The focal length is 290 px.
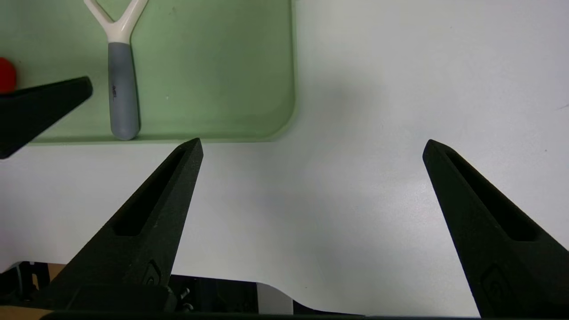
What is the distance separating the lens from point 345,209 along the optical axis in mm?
252

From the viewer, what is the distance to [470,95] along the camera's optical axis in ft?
0.70

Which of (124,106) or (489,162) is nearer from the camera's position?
(489,162)

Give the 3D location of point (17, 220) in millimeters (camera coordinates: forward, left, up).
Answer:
(338, 319, -70)

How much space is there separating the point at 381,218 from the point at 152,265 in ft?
0.68

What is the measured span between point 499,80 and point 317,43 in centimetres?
13.7

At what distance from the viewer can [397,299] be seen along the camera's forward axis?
0.846 ft

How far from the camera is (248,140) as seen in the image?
0.833 feet

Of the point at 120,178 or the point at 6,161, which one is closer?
the point at 120,178

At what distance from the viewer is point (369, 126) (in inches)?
9.20

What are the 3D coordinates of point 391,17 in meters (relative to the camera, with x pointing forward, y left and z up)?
(0.215, -0.079, 0.109)

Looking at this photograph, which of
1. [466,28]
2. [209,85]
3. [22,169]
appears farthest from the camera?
[22,169]

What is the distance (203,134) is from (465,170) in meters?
0.22

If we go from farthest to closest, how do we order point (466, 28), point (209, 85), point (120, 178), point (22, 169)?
1. point (22, 169)
2. point (120, 178)
3. point (209, 85)
4. point (466, 28)

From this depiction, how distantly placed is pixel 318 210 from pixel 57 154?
284 mm

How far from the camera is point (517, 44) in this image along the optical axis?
20.2 cm

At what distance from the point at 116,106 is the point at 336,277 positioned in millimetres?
252

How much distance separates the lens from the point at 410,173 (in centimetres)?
23.4

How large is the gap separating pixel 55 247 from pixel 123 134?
19.1cm

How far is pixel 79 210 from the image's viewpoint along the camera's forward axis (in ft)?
1.03

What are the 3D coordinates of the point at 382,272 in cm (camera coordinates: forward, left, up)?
(25.6, -8.5, -9.8)

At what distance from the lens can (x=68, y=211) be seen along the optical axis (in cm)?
31.9
